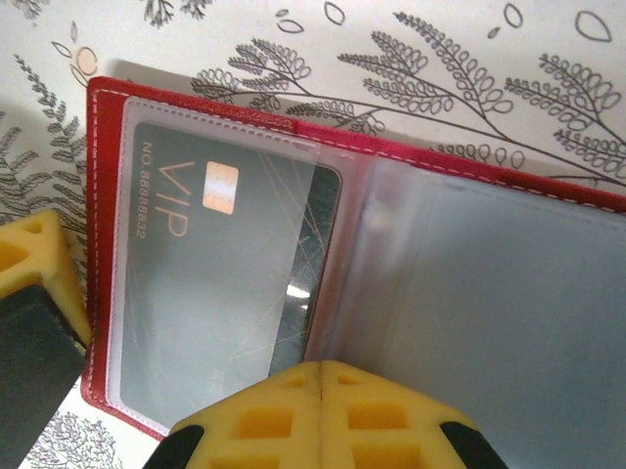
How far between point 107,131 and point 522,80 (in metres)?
0.100

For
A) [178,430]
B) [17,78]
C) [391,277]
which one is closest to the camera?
[178,430]

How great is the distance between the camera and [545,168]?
73mm

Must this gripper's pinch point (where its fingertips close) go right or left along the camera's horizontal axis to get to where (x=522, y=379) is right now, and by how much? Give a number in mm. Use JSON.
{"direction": "right", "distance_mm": 43}

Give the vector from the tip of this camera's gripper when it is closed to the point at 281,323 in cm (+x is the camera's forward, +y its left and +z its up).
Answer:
(0.3, 1.0, 1.3)

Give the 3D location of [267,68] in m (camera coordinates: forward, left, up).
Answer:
(0.088, 0.011, 0.038)

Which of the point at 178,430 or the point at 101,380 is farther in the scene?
the point at 101,380

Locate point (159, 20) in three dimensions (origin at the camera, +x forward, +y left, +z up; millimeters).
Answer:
(95, 39, 54)

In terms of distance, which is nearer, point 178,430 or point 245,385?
point 178,430

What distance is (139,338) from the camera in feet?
0.374

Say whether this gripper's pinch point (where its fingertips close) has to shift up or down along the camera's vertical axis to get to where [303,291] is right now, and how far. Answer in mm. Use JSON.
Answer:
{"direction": "up", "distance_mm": 22}

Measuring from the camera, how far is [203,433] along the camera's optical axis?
6.2 cm

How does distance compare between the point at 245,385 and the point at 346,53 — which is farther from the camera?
the point at 245,385

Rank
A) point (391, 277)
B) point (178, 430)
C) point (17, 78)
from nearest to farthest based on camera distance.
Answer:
1. point (178, 430)
2. point (391, 277)
3. point (17, 78)

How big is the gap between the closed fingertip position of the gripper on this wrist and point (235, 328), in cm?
2.6

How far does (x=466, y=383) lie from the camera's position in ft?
0.278

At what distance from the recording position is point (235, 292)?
9.9 centimetres

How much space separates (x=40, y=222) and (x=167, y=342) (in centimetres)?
5.0

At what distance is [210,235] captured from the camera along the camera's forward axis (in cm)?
9.7

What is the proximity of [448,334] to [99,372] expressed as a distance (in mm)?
110

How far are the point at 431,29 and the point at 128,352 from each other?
0.390 feet

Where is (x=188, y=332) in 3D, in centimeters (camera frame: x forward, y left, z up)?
(10.7, 3.6, -2.8)

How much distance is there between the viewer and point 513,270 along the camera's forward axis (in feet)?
0.249

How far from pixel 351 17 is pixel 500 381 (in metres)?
0.084

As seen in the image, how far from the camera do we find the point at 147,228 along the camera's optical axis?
0.104 metres

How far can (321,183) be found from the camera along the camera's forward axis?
84 mm

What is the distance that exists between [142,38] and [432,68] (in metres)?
0.074
